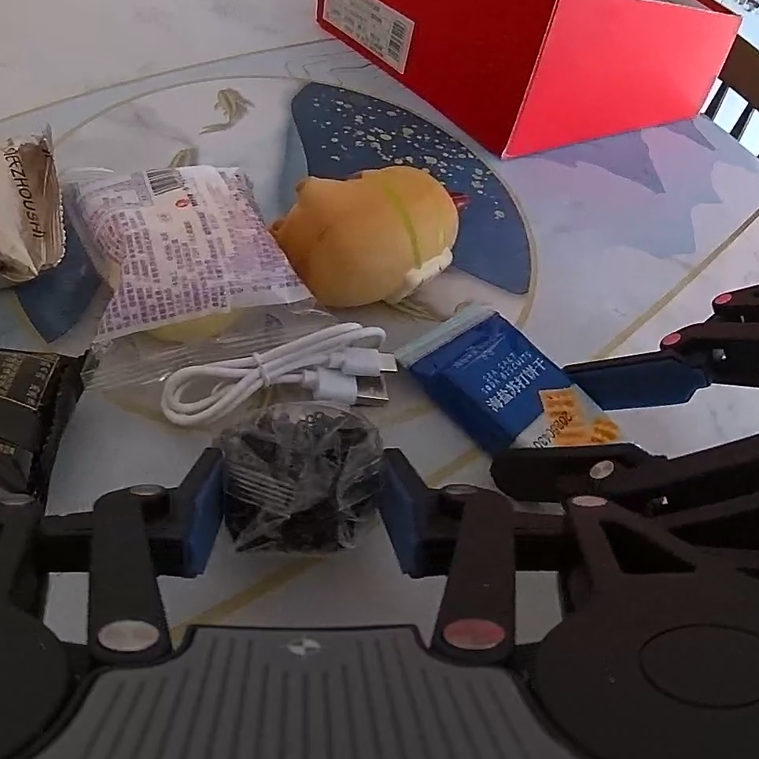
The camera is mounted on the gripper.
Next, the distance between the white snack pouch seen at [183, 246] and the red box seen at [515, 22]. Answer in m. 0.214 m
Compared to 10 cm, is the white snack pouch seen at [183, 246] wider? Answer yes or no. no
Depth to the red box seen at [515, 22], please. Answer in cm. 26.2 cm
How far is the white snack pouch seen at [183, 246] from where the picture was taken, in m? 0.178 m
